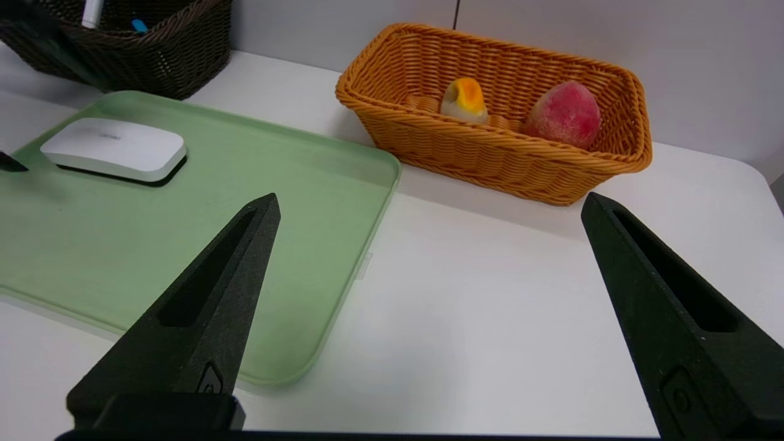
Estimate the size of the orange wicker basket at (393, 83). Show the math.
Actual size ≈ 29.1 cm
Edge pixels: (338, 80), (651, 149)
Apparent size = sqrt((651 - 338)^2 + (149 - 80)^2) = 321 px
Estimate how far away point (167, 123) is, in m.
0.462
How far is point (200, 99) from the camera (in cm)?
50.6
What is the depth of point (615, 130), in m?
0.404
